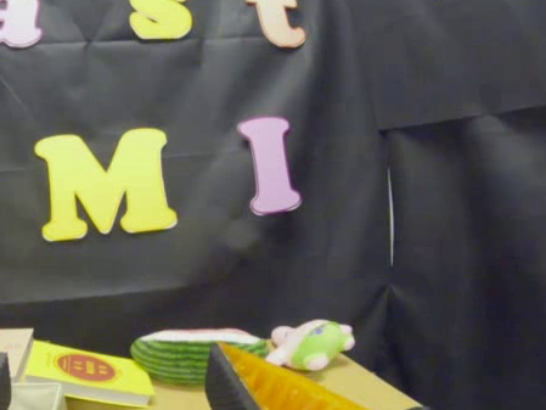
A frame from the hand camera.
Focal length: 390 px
Q: How far from the camera would you say the spot at (140,231) is? Give it in centimetres. Roughly is fine. Digits only.
A: 93
Q: Find the distance between the spot at (339,282) and the spot at (140,231). Give it in centimetres. Roughly is fine. Digits only.
A: 61
Q: Say how far the spot at (206,296) is from the spot at (73,10). Give it in centimetres. Roughly is fine. Digits only.
A: 99
